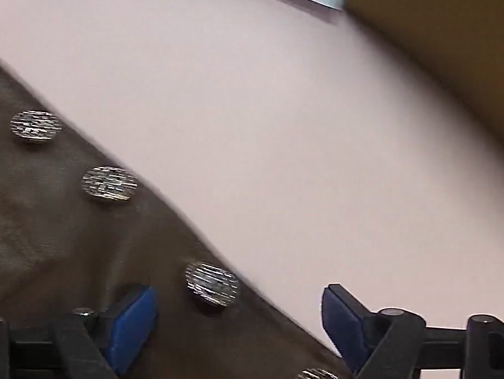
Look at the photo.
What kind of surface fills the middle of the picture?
A plain, pale pinkish-white surface
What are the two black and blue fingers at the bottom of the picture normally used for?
They are gripper fingers, used for grasping and holding objects.
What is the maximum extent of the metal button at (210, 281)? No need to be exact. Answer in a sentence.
In the real world, the longest dimension of the metal button at (210, 281) is about 26 millimetres.
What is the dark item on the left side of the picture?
It is a dark brown, leather-like material with a row of shiny round studs along its edge.
